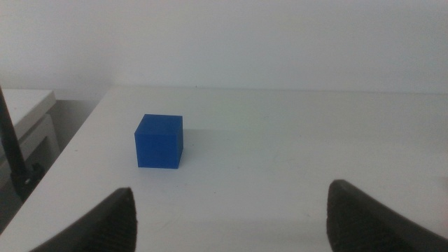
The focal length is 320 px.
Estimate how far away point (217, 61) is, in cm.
62.5
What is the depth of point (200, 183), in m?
0.392
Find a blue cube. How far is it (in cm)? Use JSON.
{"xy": [159, 134], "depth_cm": 38.4}
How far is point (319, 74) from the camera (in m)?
0.636
